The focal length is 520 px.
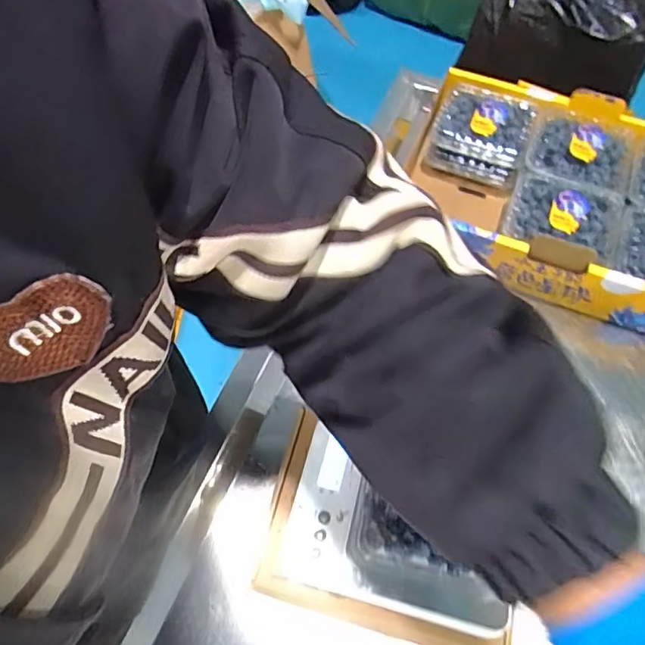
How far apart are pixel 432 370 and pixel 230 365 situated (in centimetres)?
35.1

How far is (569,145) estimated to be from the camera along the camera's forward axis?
2.165ft

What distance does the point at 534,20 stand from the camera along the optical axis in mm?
1558

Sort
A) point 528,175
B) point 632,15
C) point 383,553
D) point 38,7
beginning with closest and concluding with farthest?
point 38,7, point 383,553, point 528,175, point 632,15

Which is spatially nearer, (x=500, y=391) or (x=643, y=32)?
(x=500, y=391)

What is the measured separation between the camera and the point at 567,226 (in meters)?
0.60

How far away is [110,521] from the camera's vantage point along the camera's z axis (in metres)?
0.21

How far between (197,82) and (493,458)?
179mm

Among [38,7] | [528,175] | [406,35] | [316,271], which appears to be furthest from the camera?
[406,35]

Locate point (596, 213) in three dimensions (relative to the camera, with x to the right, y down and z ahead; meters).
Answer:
(0.328, -0.131, 0.622)

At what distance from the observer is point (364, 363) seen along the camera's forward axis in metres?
0.25

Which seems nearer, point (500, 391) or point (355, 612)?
point (500, 391)

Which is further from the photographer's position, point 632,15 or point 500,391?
point 632,15

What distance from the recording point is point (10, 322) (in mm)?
156

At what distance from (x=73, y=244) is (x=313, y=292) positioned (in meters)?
0.11

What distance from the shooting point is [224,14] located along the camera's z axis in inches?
8.03

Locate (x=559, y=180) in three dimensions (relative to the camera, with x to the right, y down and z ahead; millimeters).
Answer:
(297, -178, 650)

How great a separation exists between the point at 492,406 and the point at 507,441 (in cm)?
1.5

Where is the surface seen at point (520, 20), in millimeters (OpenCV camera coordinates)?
(597, -912, 1564)

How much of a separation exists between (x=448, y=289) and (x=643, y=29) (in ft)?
5.62

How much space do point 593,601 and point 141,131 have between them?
0.755ft

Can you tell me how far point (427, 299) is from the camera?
0.793ft

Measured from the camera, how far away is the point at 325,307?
242mm
